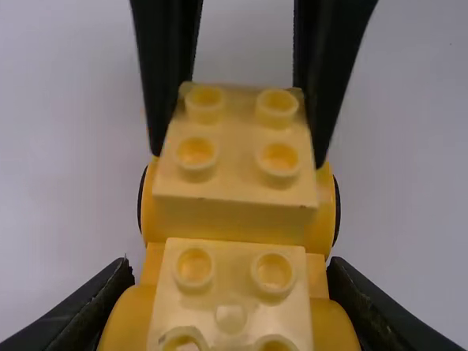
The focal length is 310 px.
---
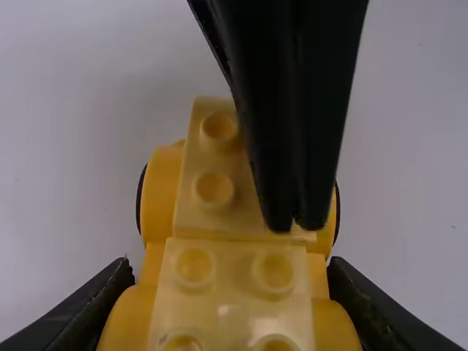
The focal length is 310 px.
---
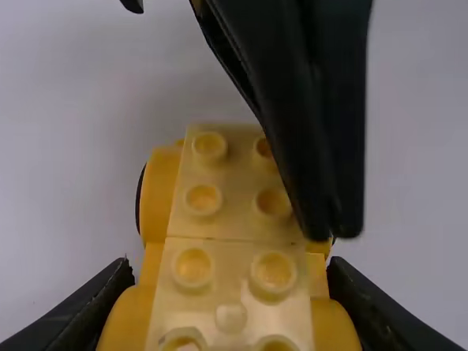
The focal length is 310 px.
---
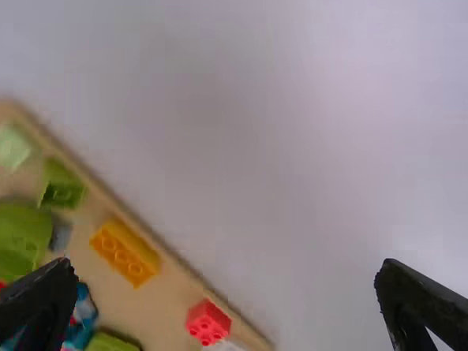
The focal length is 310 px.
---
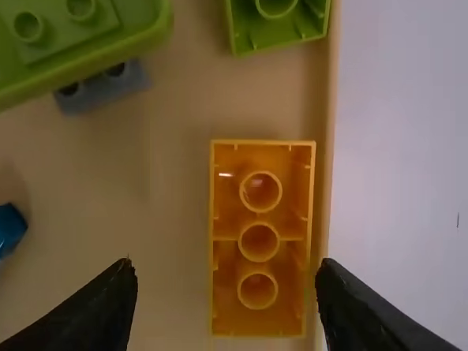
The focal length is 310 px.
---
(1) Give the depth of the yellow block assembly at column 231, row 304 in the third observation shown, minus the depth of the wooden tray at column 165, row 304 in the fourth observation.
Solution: -9.9 in
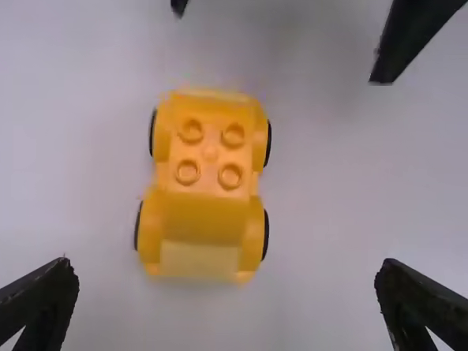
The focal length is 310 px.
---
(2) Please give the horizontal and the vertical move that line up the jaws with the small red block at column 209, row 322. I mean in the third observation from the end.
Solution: left 0.5 in; down 7.2 in
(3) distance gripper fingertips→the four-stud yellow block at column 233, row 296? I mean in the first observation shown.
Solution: around 1.2 in
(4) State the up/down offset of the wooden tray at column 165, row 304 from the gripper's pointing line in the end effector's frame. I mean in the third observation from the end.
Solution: down 7.6 in
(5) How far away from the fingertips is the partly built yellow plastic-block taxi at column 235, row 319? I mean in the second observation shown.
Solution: around 1.3 in
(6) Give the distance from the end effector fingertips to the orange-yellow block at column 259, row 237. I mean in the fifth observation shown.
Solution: around 0.7 in
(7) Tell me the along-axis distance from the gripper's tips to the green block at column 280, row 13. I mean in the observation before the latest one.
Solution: around 1.4 in
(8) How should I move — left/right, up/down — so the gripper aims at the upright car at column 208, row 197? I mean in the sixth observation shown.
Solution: left 0.2 in; up 0.3 in
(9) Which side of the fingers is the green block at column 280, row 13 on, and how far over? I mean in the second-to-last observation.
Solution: right 0.7 in
